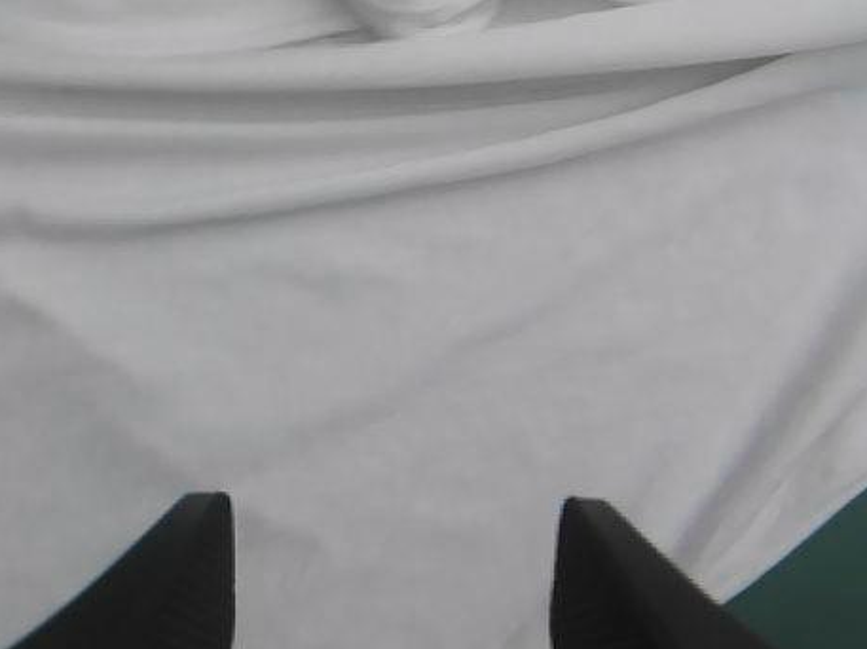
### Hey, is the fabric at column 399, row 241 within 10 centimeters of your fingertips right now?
No.

